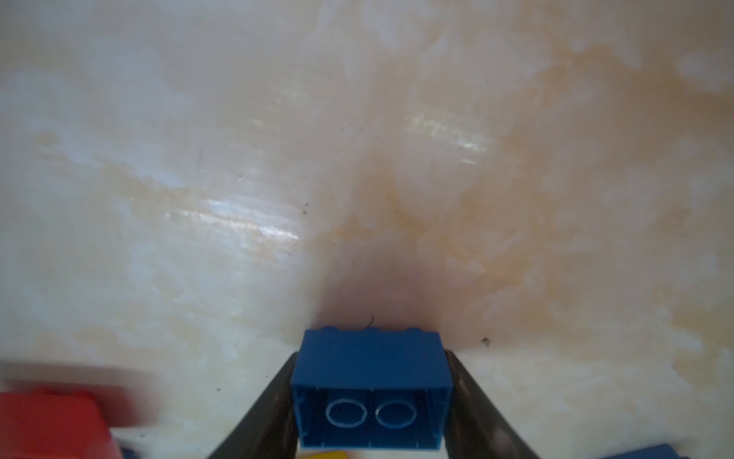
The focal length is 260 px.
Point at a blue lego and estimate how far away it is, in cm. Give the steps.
Position in the image: (371, 380)
Edge pixels: (290, 386), (452, 389)
Span in pixels = √((452 − 290)² + (389 − 386)²) = 162 px
True span ≈ 4.7 cm
Depth = focal length × true span ÷ span in pixels = 260 × 4.7 ÷ 162 = 7.5 cm
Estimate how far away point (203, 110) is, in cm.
6.8
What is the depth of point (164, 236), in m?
0.08
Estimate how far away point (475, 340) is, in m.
0.10
